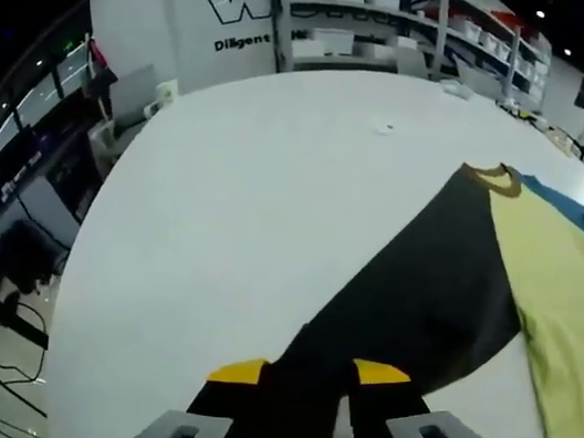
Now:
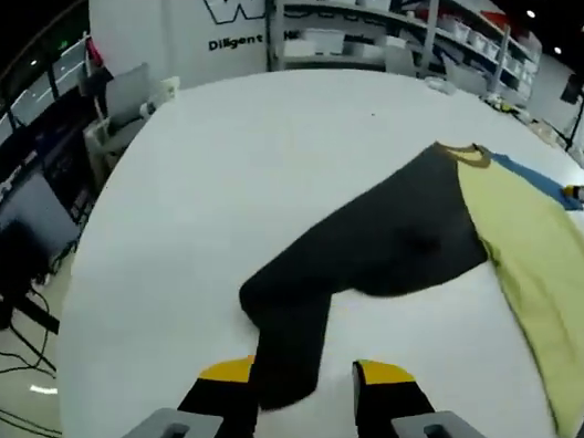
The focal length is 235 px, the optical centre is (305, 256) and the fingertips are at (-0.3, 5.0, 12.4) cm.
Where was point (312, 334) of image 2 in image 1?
[320, 434]
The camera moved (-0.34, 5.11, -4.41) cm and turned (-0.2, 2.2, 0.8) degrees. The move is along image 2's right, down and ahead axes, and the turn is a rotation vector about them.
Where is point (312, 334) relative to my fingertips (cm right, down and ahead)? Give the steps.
In image 1: (320, 434)
Lens distortion: too large to triangulate
Depth: about 14.1 cm
Right of the camera = (x - centre x) * depth / focal length = (312 - 305) * 14.1 / 235 = 0.4 cm
Down from the camera = (y - centre y) * depth / focal length = (334 - 256) * 14.1 / 235 = 4.7 cm
From the fingertips = (right, down, depth) - fingertips = (0.4, 4.7, 14.1) - (-0.3, 5.0, 12.4) = (0.7, -0.3, 1.7) cm
Between the fingers? no
